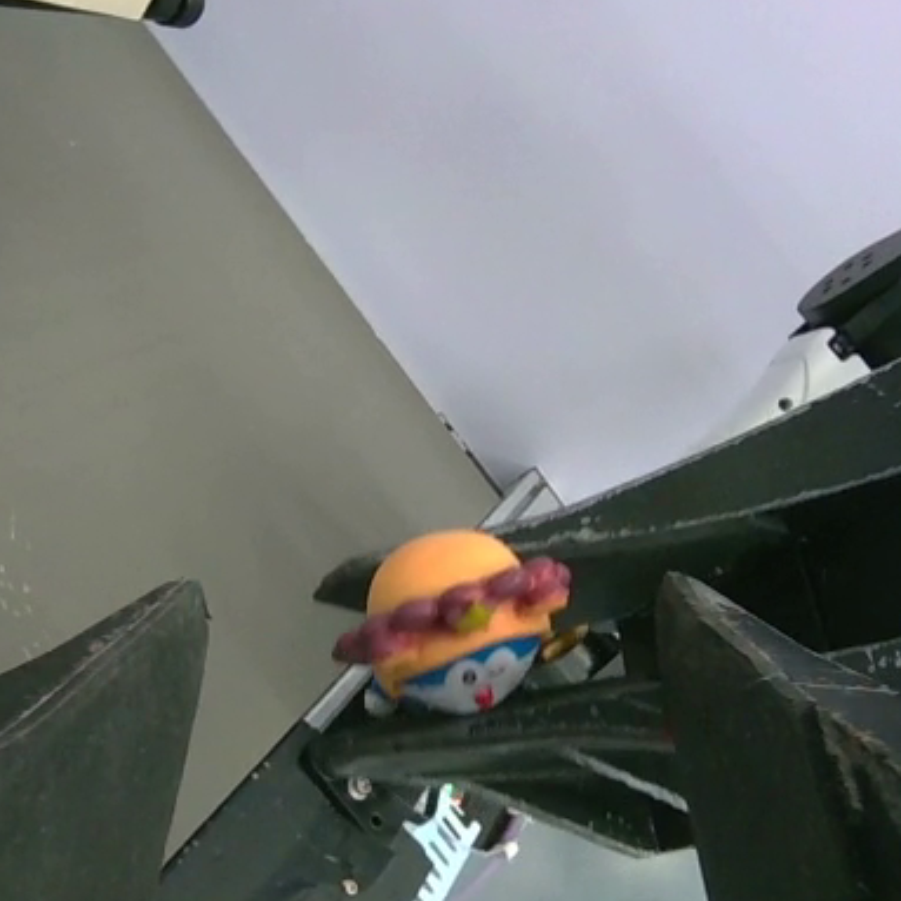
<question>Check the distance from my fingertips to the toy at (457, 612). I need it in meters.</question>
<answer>0.007 m</answer>
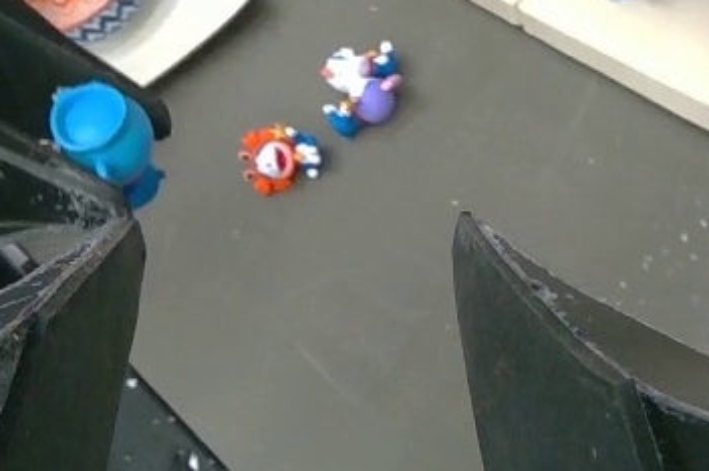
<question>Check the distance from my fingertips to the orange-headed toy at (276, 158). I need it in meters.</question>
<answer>0.345 m</answer>
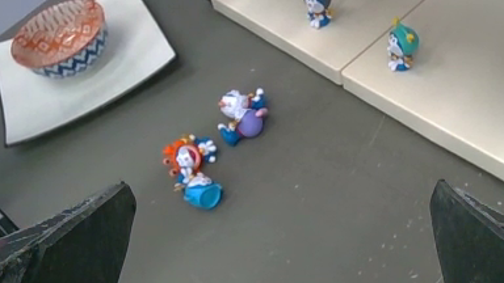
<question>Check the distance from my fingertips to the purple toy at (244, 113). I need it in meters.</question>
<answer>0.366 m</answer>
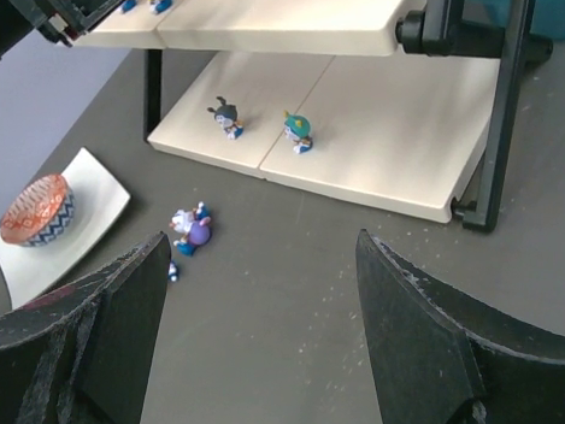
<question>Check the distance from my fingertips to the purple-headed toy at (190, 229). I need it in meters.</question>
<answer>0.412 m</answer>
